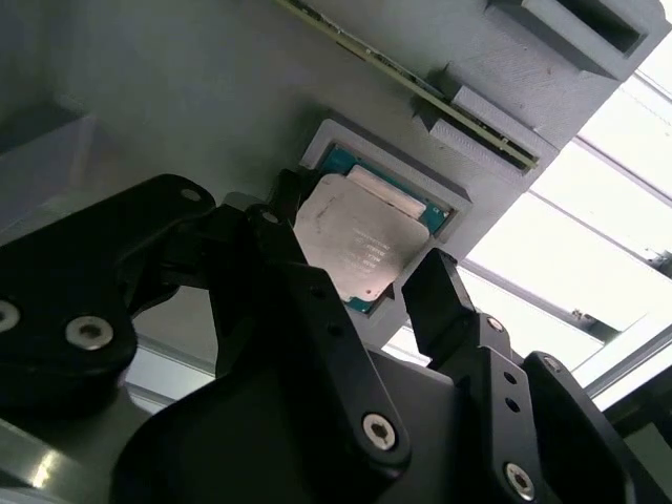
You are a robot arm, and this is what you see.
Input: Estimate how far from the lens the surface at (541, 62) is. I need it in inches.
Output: 4.9
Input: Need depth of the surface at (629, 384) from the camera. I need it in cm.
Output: 20.4
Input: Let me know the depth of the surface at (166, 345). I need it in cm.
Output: 20.6
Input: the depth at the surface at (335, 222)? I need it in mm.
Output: 141
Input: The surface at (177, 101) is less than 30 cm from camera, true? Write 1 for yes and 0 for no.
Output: 1
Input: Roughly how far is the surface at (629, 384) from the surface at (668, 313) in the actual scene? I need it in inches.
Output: 1.8
